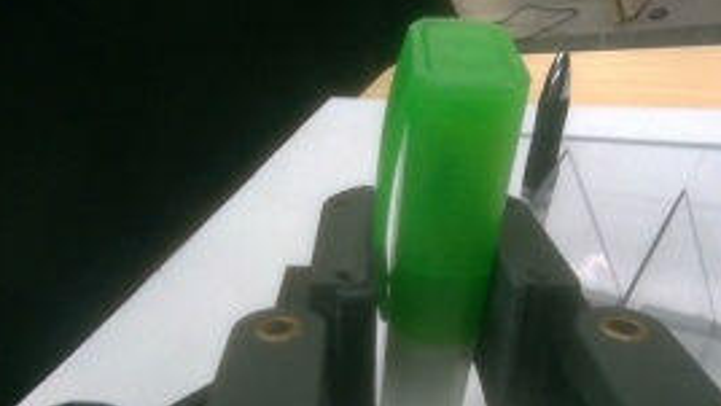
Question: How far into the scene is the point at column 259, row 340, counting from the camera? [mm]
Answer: 68 mm.

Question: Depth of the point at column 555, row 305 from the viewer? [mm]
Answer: 74 mm.

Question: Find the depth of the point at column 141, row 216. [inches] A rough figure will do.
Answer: 49 in.

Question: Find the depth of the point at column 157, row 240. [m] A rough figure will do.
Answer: 1.28 m.

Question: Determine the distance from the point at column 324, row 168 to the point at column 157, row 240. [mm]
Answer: 869 mm.

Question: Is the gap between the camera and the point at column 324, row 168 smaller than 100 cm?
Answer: Yep.

